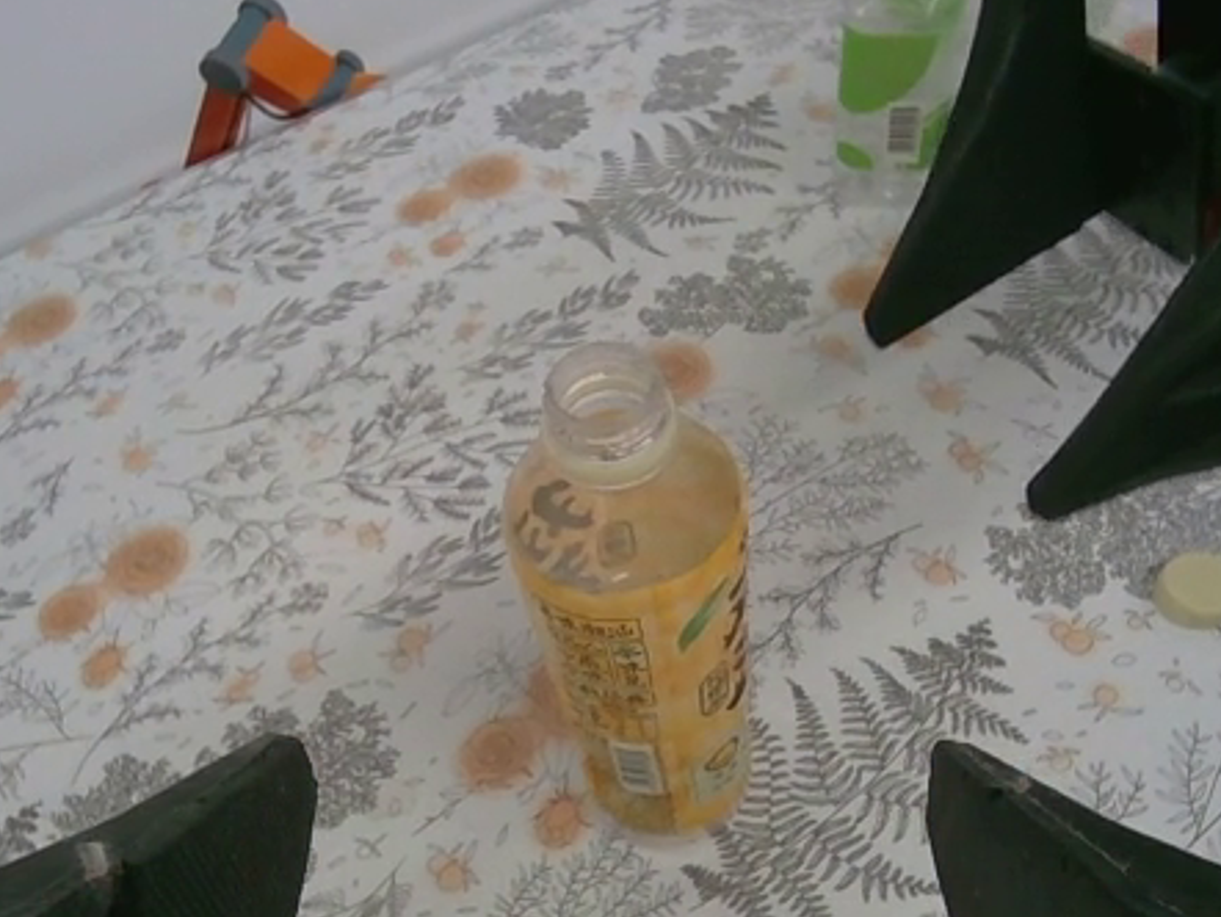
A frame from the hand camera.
Considering true physical size, which is larger: the tall amber-yellow bottle or the yellowish cap seen at (1197, 584)? The tall amber-yellow bottle
To bring the yellowish cap seen at (1197, 584) to the label, is the motion to the right or to the left in the image? Left
in this photo, which way does the tall amber-yellow bottle have to slide to end up at the yellowish cap seen at (1197, 584): right or left? Right
Toward the tall amber-yellow bottle: does the yellowish cap seen at (1197, 584) go closer to the camera or farther from the camera? Closer
The tall amber-yellow bottle remains still. In the picture, must the label travel down or up to get to it? Up
So to get the label to the yellowish cap seen at (1197, 584), are we moving it closer to the camera or farther from the camera? Farther
